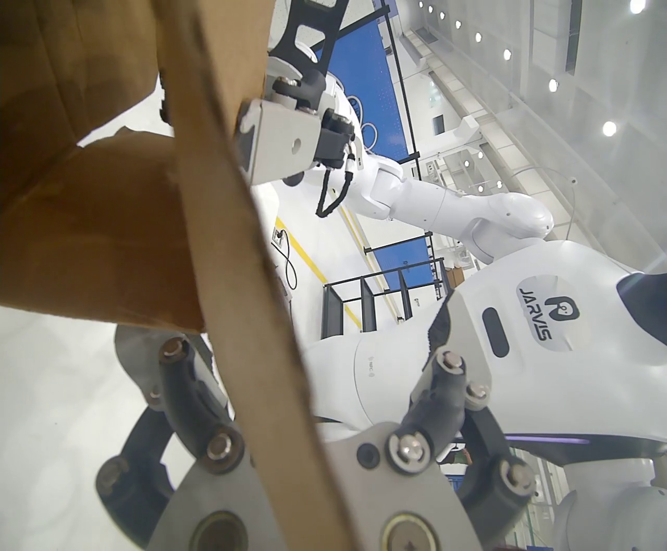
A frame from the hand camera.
**is the spot at (340, 321) nearer to camera compared to the spot at (180, 370)
A) No
B) Yes**
A

**Find the distance between the spot at (344, 462) and the camera.
A) 5 cm
B) 9 cm**
A

**Let me check the distance from the spot at (474, 348) to the spot at (344, 462).
A) 6 cm
B) 1 cm
C) 2 cm
D) 4 cm**
A

**At what distance from the camera does the spot at (474, 348) appear?
A) 19 cm
B) 9 cm
C) 4 cm**
B

**Estimate how far from the lens the spot at (508, 393) is.
A) 16 cm
B) 30 cm**
B

**Which has the larger depth value, the spot at (588, 177) or the spot at (437, 121)?
A) the spot at (588, 177)
B) the spot at (437, 121)**
B

